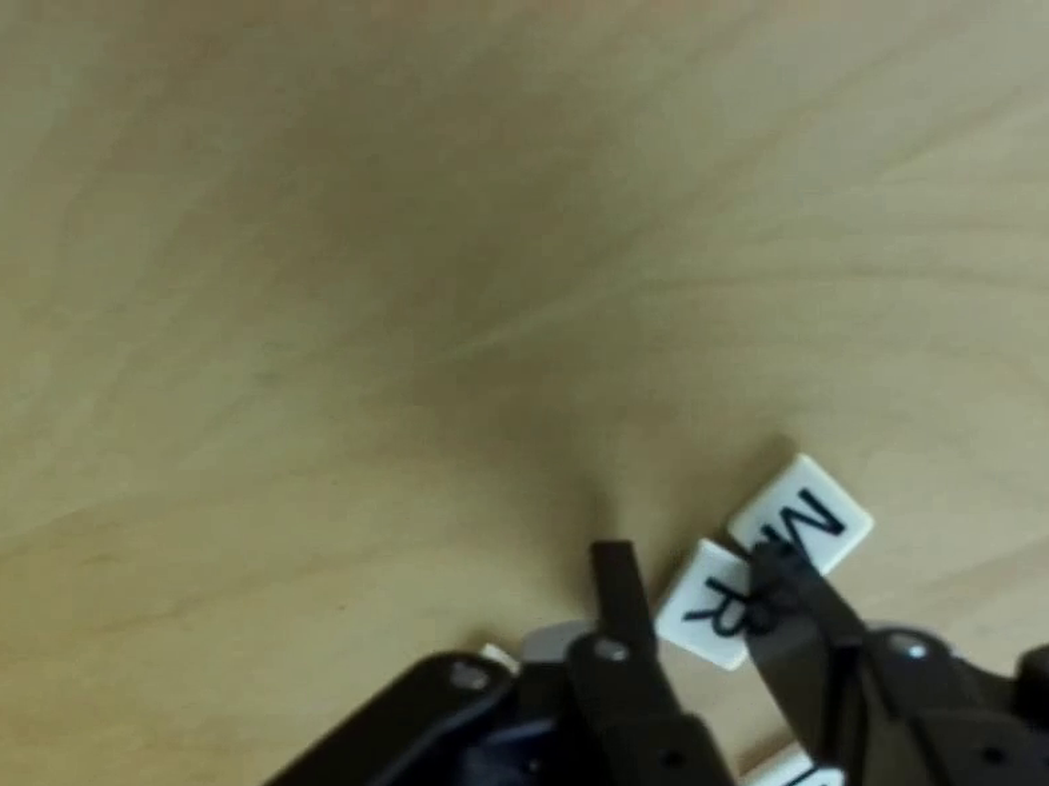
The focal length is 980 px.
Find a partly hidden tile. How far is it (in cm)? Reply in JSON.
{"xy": [802, 515], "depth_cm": 16.9}
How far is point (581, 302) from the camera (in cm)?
16.1
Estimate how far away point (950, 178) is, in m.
0.158
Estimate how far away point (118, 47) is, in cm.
14.7
